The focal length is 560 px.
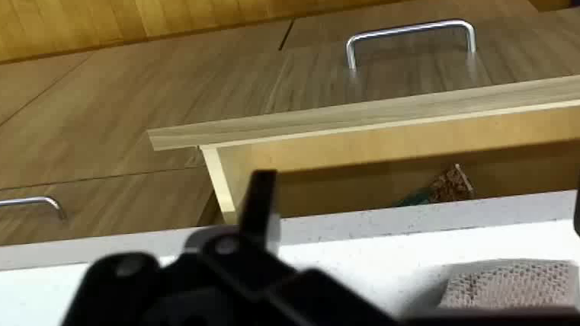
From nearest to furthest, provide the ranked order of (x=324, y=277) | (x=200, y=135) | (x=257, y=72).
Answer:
(x=324, y=277) → (x=200, y=135) → (x=257, y=72)

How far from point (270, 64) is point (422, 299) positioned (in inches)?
10.52

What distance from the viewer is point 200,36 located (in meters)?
1.176

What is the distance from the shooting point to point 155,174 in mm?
660

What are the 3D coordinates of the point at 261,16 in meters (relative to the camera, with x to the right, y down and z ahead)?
(-0.065, -0.331, 1.248)

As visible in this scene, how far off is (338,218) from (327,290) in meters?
0.373

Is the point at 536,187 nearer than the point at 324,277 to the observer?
No

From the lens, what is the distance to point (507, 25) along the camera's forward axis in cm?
51.9

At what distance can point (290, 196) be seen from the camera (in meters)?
0.594

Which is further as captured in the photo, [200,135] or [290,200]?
[290,200]

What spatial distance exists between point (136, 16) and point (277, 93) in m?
0.925

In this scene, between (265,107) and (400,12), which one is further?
(400,12)

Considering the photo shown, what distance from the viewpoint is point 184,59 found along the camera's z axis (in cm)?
106.3

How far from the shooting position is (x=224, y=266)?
112 millimetres

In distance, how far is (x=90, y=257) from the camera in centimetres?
46.8

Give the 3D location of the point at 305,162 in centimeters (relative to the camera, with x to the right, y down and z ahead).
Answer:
(1.6, -0.1, 57.9)

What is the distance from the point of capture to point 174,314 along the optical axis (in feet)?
0.381

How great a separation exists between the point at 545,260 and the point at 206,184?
13.62 inches

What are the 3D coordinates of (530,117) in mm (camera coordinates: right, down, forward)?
(227, -43, 513)

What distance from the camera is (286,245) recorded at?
17.59 inches

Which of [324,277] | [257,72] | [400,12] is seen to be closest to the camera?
[324,277]

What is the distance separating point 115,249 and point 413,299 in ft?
0.813

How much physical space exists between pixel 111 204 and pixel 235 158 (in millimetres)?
175
